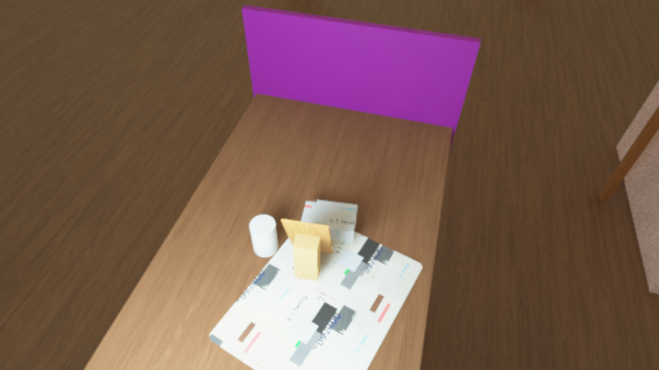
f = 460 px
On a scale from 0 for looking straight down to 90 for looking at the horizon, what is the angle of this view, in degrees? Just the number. 42
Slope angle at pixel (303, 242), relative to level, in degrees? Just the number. 1
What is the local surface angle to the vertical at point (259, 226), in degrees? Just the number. 90
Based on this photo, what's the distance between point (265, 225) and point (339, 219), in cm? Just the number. 16.9
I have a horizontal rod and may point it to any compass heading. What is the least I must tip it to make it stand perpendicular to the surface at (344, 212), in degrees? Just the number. 90
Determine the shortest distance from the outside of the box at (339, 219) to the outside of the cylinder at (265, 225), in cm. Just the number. 5.5
